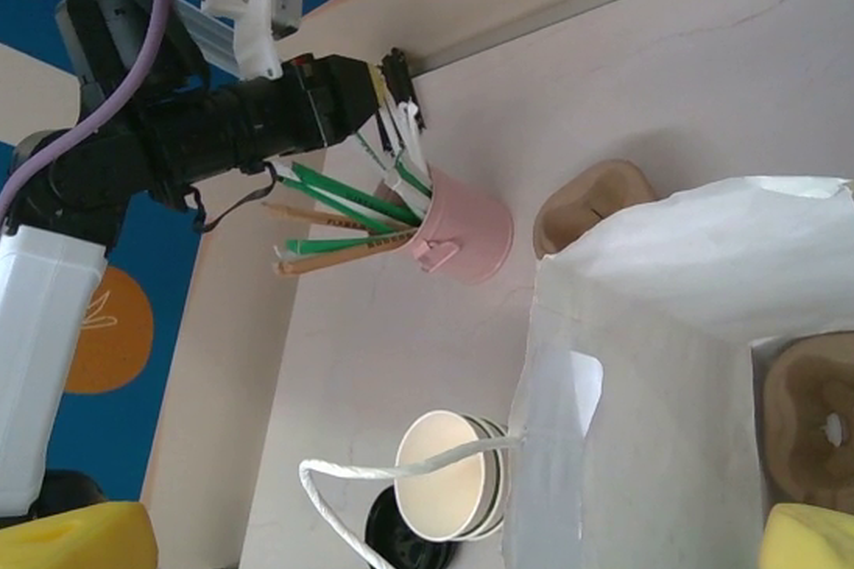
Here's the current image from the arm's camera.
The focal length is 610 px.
> is the white paper bag located at 639,409 left of the jaws
No.
> How far off is the white paper bag located at 639,409 from whoever took this picture, in meters? Roughly is fine. Tell me briefly.
It's about 0.30 meters away.
